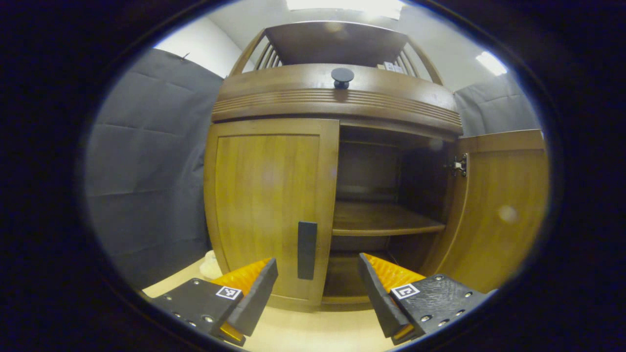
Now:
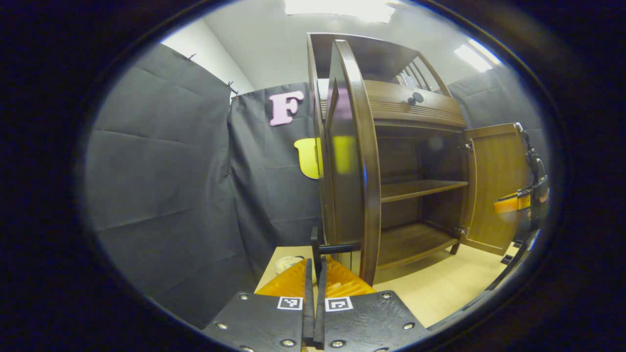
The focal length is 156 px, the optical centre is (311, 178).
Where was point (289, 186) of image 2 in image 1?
hidden
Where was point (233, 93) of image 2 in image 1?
hidden
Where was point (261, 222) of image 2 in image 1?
hidden
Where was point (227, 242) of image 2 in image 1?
[192, 224]
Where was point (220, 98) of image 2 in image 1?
[211, 92]
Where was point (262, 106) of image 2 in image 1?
hidden
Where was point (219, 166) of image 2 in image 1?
[198, 155]
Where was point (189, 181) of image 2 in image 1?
[167, 165]
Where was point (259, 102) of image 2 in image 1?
hidden
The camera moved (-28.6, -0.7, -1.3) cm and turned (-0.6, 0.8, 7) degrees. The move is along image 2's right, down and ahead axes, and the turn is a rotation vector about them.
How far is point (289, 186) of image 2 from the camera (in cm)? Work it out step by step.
In image 1: hidden, so can't triangulate
Estimated depth ≈ 116.4 cm
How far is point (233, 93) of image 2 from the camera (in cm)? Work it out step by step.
In image 1: hidden, so can't triangulate
Estimated depth ≈ 127.6 cm
